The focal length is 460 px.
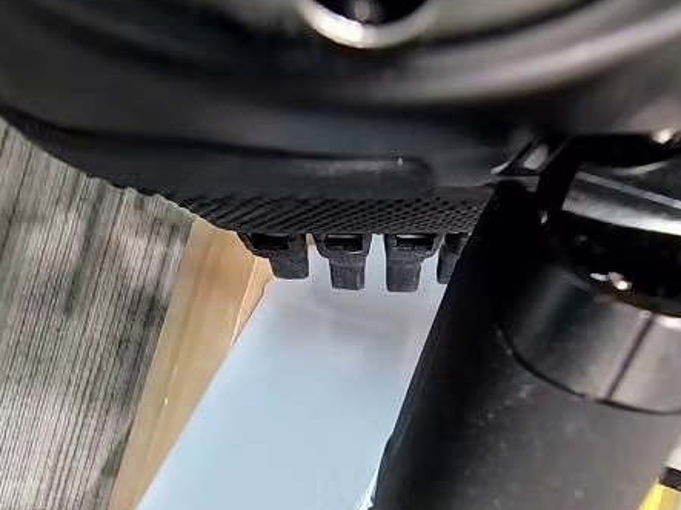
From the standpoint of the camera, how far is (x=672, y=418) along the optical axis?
56 mm

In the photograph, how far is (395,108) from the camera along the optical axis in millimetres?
55

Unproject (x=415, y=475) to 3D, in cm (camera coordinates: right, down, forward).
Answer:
(1.2, 3.5, 6.8)

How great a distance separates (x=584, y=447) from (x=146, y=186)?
7.5cm

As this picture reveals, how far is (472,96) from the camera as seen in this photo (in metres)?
0.052

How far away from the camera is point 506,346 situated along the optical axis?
0.057m

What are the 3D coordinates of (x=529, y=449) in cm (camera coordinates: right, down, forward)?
(2.6, 2.7, 5.8)

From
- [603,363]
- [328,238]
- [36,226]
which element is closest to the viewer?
[603,363]

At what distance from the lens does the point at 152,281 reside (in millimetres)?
564

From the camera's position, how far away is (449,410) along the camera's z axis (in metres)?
0.063

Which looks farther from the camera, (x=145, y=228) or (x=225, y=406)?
(x=145, y=228)

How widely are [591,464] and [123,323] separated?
56.9cm

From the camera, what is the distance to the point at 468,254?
2.62 inches

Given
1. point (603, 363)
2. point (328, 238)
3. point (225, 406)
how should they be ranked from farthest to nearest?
point (225, 406)
point (328, 238)
point (603, 363)

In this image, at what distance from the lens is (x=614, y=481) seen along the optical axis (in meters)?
0.058

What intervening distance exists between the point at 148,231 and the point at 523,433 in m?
0.558

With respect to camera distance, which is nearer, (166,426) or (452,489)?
(452,489)

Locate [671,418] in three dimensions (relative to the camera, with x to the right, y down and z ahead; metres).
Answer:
(0.045, 0.022, 0.056)

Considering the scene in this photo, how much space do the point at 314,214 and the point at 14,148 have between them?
0.512m

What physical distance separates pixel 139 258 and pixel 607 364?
566 mm

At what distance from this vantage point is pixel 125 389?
55.4cm

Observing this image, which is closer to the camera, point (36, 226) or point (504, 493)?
point (504, 493)

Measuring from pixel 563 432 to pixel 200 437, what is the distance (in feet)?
1.261
